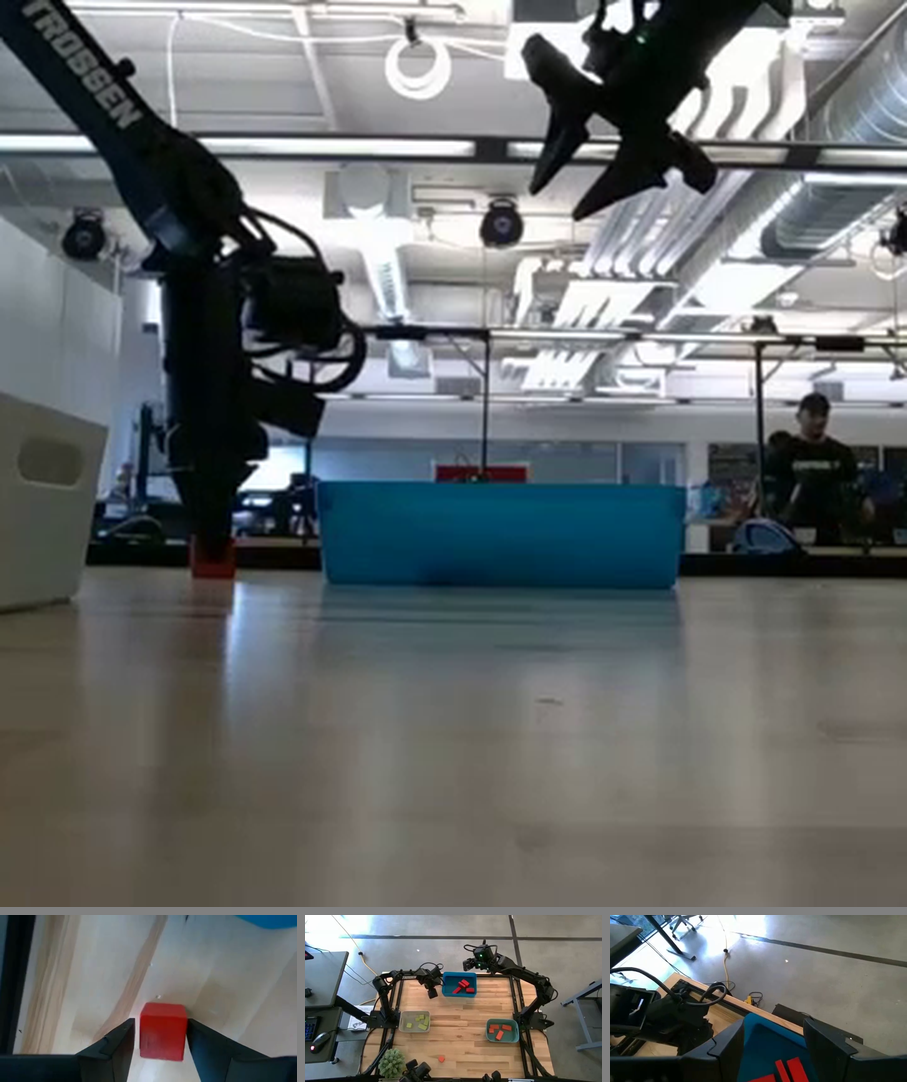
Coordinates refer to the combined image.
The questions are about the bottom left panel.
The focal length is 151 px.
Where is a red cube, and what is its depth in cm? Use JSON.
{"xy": [163, 1030], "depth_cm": 9.2}
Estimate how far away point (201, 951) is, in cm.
10.4
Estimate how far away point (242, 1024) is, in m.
0.112
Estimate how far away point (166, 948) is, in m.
0.106
